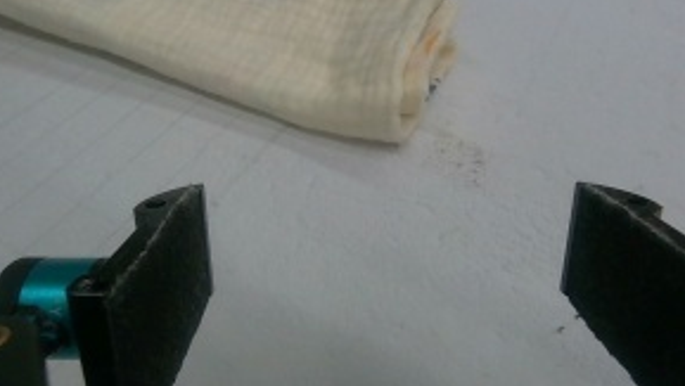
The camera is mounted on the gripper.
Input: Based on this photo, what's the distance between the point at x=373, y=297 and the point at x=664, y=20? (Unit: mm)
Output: 220
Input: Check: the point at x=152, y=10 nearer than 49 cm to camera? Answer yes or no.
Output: Yes
